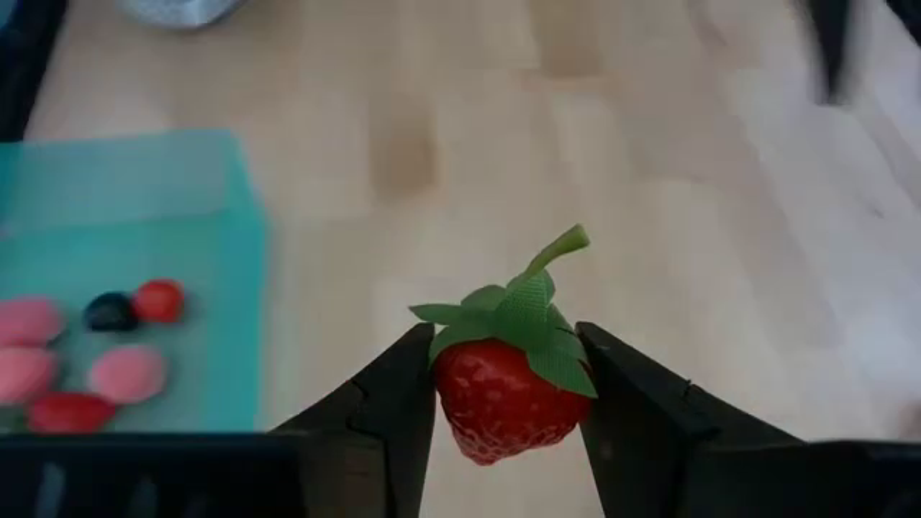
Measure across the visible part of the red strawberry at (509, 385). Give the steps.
Real size ≈ 2.1 cm
Opposite edges: (495, 340), (530, 448)
Apparent size = √((530 - 495)² + (448 - 340)²) = 114 px
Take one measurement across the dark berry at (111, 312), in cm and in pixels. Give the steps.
Real size ≈ 2.1 cm
Opposite edges: (111, 292), (111, 330)
Apparent size = 330 - 292 = 38 px
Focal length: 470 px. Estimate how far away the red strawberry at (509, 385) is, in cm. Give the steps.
Depth = focal length × real size / apparent size = 470 × 2.1 / 114 = 8.7 cm
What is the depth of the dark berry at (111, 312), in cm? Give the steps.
Depth = focal length × real size / apparent size = 470 × 2.1 / 38 = 26.0 cm
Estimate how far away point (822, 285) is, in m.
0.296
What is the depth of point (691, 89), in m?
0.366
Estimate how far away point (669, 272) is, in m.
0.296
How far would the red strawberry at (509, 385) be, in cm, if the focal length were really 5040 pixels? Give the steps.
Depth = focal length × real size / apparent size = 5040 × 2.1 / 114 = 92.8 cm
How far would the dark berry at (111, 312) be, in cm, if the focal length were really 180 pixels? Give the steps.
Depth = focal length × real size / apparent size = 180 × 2.1 / 38 = 9.9 cm
